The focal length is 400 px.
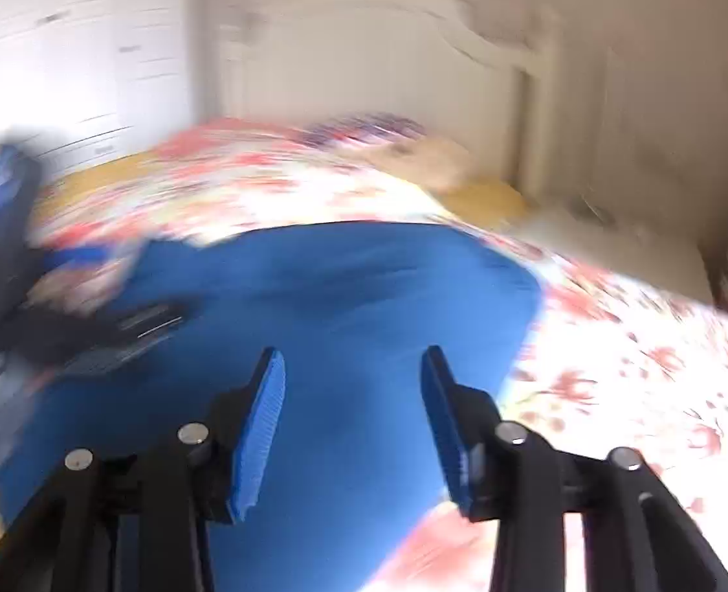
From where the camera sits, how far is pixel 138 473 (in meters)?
0.069

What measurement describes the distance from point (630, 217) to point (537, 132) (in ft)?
1.257

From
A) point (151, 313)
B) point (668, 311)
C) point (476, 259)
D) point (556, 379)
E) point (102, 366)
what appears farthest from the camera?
point (668, 311)

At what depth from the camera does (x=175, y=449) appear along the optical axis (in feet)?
0.236

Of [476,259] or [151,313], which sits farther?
[476,259]

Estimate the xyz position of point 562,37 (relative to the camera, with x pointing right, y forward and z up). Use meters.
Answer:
(0.576, 0.857, 0.716)

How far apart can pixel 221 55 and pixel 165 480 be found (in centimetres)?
214.3

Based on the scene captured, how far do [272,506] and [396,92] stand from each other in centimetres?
136.4

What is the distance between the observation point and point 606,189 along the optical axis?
0.997 m

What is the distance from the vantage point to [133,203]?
0.480 metres

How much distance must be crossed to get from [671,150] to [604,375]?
0.943 m

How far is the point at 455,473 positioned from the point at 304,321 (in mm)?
135

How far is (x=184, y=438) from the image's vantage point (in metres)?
0.076

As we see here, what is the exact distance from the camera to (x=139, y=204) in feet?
1.575

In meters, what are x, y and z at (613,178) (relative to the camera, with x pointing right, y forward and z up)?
(0.736, 0.969, 0.326)

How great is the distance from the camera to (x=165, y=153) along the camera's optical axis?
1.395 metres

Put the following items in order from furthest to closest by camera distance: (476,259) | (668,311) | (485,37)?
(485,37) → (668,311) → (476,259)

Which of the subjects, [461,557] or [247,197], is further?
[247,197]

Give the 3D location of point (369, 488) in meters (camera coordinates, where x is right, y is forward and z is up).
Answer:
(0.002, 0.144, -0.076)

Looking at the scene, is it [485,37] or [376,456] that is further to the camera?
[485,37]

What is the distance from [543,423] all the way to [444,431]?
0.231m

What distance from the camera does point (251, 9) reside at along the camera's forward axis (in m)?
1.481

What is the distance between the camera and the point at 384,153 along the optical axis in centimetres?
103.4
